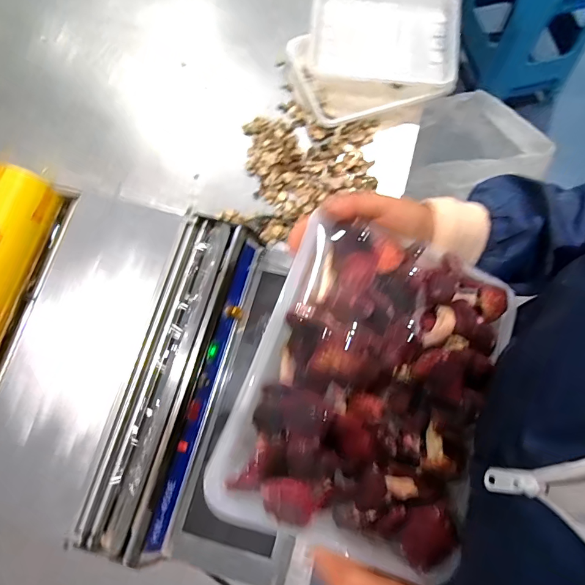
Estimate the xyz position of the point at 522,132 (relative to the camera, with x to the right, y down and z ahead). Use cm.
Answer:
(51.9, -35.7, 95.7)

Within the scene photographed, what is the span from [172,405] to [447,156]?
3.462ft

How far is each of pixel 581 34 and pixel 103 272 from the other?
1593mm

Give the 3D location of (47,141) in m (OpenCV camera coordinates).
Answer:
(-0.435, -0.265, 0.770)

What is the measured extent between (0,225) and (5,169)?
0.087m

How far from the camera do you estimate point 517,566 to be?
20.5 cm

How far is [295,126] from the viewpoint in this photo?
2.558 ft

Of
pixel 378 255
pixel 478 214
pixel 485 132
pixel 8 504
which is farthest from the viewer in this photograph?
pixel 485 132

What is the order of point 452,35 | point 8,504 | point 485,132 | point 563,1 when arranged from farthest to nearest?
point 563,1
point 485,132
point 452,35
point 8,504

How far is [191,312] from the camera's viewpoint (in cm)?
56.9

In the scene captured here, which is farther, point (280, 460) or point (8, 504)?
point (8, 504)

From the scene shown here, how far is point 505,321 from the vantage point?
36.1 centimetres

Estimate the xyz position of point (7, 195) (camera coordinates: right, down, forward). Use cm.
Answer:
(-40.5, -13.6, 60.9)

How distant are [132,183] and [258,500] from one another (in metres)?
0.652

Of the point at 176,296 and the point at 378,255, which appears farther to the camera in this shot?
the point at 176,296

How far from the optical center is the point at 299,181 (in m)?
0.740

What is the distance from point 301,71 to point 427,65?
0.226 m

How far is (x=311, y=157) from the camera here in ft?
2.473

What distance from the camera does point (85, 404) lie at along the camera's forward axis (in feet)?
1.837

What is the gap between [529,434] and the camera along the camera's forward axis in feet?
0.742

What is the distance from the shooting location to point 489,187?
0.392 metres

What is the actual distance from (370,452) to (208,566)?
37.5 centimetres

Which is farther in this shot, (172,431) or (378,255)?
(172,431)
